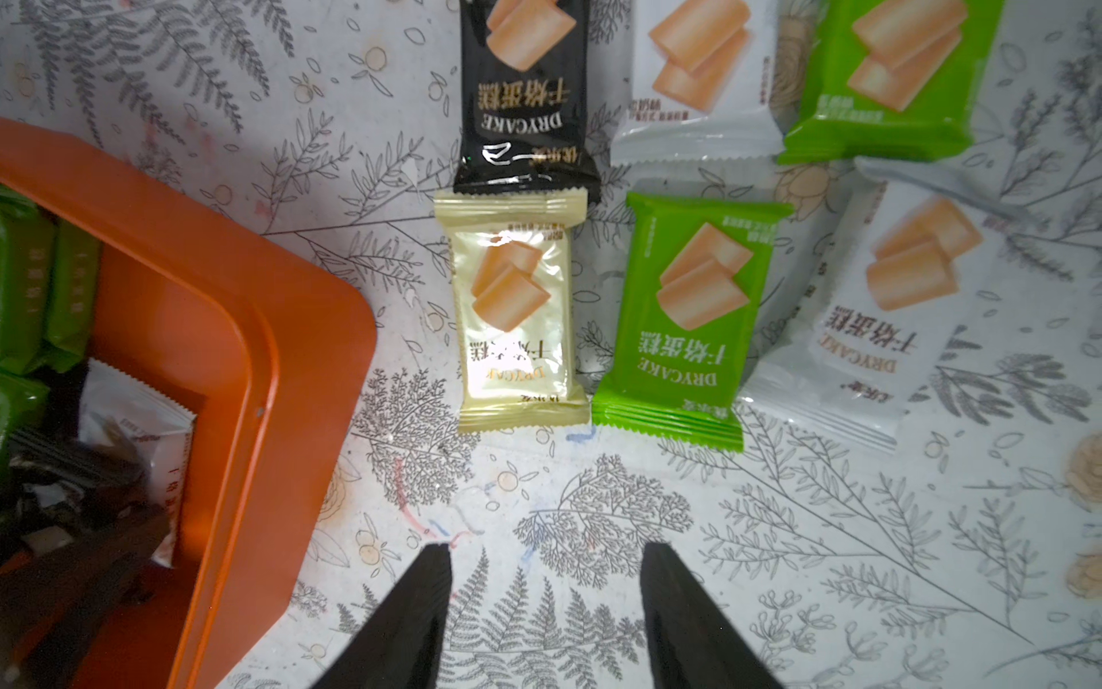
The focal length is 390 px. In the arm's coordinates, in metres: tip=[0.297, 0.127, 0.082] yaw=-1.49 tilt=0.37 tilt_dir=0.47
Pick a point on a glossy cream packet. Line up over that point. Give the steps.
Glossy cream packet: pixel (515, 309)
Where the gripper would land: (571, 451)
Error right in the picture ≈ -0.019 m
Error up in the picture ≈ 0.057 m
Picture right, in the arm's axes = (cos(yaw), sin(yaw)) = (cos(-1.49), sin(-1.49)) = (0.081, -0.997)
Picture up, in the arm's axes = (-sin(yaw), cos(yaw)) = (0.997, 0.081)
Move = error right × picture right + error up × picture up = -0.019 × (0.081, -0.997) + 0.057 × (0.997, 0.081) = (0.055, 0.024) m
Goal = tip + move = (0.297, 0.127) + (0.055, 0.024) = (0.352, 0.151) m
Length of the move = √(0.055² + 0.024²) = 0.060 m
Lined up before the move (within 0.02 m)? 0.060 ≥ 0.02, so no
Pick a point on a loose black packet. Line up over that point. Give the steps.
Loose black packet: pixel (524, 100)
Where the gripper would land: (571, 451)
Error right in the picture ≈ -0.015 m
Error up in the picture ≈ 0.121 m
Picture right, in the arm's axes = (cos(yaw), sin(yaw)) = (cos(-1.49), sin(-1.49)) = (0.081, -0.997)
Picture up, in the arm's axes = (-sin(yaw), cos(yaw)) = (0.997, 0.081)
Move = error right × picture right + error up × picture up = -0.015 × (0.081, -0.997) + 0.121 × (0.997, 0.081) = (0.119, 0.025) m
Goal = tip + move = (0.297, 0.127) + (0.119, 0.025) = (0.416, 0.152) m
Length of the move = √(0.119² + 0.025²) = 0.122 m
Lined up before the move (within 0.02 m)? 0.122 ≥ 0.02, so no
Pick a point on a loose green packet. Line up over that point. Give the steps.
Loose green packet: pixel (686, 316)
Where the gripper would land: (571, 451)
Error right in the picture ≈ 0.040 m
Error up in the picture ≈ 0.055 m
Picture right, in the arm's axes = (cos(yaw), sin(yaw)) = (cos(-1.49), sin(-1.49)) = (0.081, -0.997)
Picture up, in the arm's axes = (-sin(yaw), cos(yaw)) = (0.997, 0.081)
Move = error right × picture right + error up × picture up = 0.040 × (0.081, -0.997) + 0.055 × (0.997, 0.081) = (0.058, -0.035) m
Goal = tip + move = (0.297, 0.127) + (0.058, -0.035) = (0.355, 0.092) m
Length of the move = √(0.058² + (-0.035)²) = 0.068 m
Lined up before the move (within 0.02 m)? 0.068 ≥ 0.02, so no
